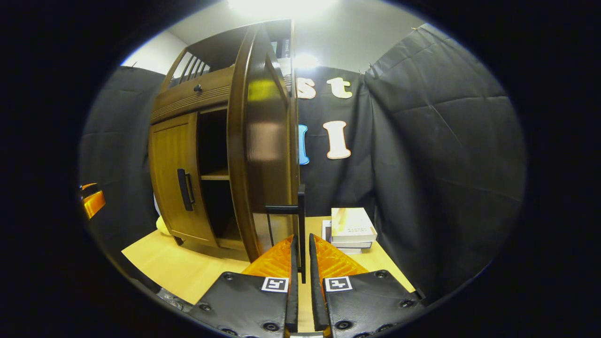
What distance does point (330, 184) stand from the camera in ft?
0.616

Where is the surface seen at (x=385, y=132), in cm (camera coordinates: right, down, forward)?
(10.7, -5.8, 16.4)

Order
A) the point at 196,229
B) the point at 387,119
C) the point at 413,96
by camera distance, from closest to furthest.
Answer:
the point at 196,229, the point at 413,96, the point at 387,119

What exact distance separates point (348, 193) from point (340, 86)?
191 mm

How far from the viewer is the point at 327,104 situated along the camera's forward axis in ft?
0.642

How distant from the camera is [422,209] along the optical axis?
11.1 centimetres

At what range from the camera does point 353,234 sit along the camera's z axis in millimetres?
72

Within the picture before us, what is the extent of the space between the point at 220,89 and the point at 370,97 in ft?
0.715

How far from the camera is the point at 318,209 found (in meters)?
0.185

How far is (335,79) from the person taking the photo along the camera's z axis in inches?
7.99

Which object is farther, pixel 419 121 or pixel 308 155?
pixel 308 155

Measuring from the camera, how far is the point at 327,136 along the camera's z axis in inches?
7.54

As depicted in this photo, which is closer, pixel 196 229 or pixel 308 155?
pixel 196 229

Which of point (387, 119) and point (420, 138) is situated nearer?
point (420, 138)

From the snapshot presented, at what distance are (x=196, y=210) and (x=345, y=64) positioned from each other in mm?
326

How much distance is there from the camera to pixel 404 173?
5.40 inches

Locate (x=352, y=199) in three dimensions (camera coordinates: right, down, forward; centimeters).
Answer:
(6.7, 3.9, 18.6)

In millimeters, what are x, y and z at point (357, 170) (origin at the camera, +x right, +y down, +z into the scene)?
(74, -4, 189)

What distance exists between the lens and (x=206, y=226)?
0.241 ft

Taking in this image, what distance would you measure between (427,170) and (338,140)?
0.120 m

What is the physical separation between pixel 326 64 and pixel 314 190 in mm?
252

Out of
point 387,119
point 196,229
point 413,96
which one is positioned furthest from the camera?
point 387,119
